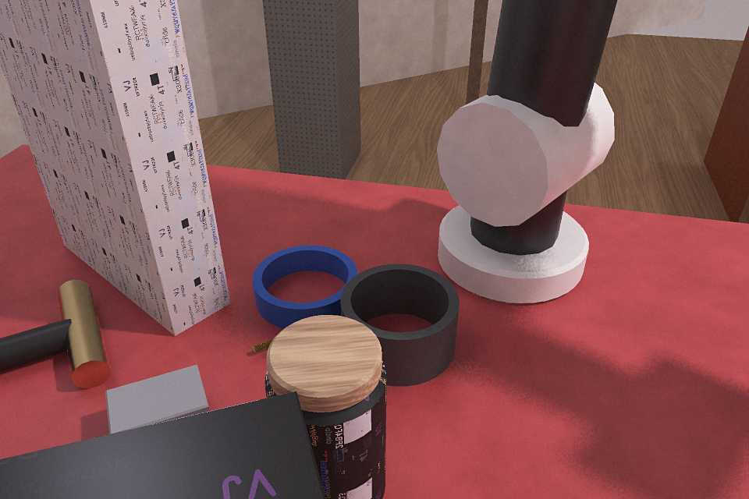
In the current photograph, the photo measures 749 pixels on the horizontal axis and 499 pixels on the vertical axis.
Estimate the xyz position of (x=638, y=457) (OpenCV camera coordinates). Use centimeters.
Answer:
(17.8, 14.0, 41.9)

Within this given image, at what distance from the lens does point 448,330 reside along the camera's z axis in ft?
1.510

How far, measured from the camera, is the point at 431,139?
2.960 meters

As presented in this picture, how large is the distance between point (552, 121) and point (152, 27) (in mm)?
291

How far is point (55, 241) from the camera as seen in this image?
2.077ft

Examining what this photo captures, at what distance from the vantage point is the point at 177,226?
0.474 meters

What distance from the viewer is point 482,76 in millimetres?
3676

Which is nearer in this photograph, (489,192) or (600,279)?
(489,192)

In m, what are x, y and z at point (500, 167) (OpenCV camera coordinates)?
(0.099, -0.065, 0.491)

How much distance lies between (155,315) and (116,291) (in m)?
0.065

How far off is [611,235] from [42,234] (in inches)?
23.09

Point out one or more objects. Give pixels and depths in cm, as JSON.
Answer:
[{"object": "hammer", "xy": [65, 337], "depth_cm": 48.8}]

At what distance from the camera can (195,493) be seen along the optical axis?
0.561 feet

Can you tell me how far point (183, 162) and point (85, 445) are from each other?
30.3cm

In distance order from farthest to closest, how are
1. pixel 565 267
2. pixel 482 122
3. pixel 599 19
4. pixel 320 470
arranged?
1. pixel 565 267
2. pixel 482 122
3. pixel 599 19
4. pixel 320 470

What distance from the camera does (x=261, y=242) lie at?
0.630 m

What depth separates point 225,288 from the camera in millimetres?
539

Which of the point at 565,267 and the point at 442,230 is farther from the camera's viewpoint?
the point at 442,230
